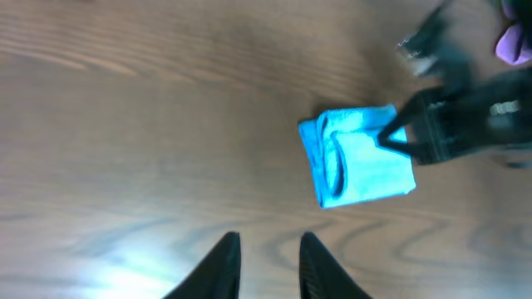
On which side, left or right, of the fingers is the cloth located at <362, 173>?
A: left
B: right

B

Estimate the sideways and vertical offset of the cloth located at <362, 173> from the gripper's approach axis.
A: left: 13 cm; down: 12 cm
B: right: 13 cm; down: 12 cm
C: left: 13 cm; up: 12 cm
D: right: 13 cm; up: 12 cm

B

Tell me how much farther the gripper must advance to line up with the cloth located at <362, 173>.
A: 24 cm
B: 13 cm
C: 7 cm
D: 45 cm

A

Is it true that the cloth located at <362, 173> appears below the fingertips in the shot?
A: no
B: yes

A

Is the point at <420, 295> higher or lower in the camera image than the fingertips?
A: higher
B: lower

B

